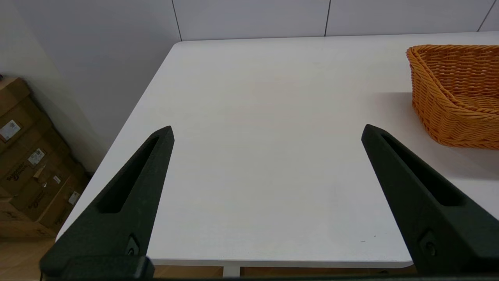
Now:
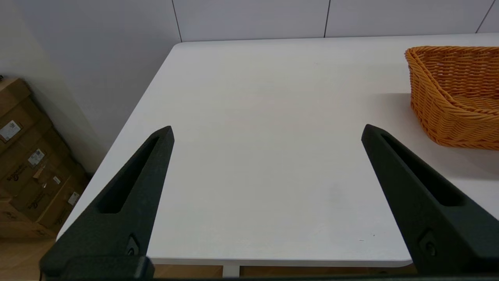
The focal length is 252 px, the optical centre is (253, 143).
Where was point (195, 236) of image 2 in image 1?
[195, 236]
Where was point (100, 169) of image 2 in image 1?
[100, 168]
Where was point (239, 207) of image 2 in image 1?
[240, 208]
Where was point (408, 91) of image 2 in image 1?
[410, 90]
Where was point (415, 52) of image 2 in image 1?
[417, 51]
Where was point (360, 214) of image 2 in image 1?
[361, 215]
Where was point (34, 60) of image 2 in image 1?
[34, 59]
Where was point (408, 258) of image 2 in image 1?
[409, 259]
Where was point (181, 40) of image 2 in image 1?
[180, 38]
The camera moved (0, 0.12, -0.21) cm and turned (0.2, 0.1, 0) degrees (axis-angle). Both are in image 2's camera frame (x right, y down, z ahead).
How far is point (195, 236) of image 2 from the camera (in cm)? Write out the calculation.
In image 1: (195, 236)
Lens distortion: small
Corrected for the turn = (195, 236) rotated by (-0.2, -0.1, 0) degrees = (194, 237)
Parallax in x = 194 − 195 = -1 px, too small to triangulate
Depth ≈ 29.0 cm
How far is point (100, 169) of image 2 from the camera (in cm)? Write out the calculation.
In image 1: (100, 168)
Lens distortion: small
Corrected for the turn = (100, 168) rotated by (-0.2, -0.1, 0) degrees = (99, 169)
Parallax in x = 99 − 100 = -1 px, too small to triangulate
Depth ≈ 36.6 cm
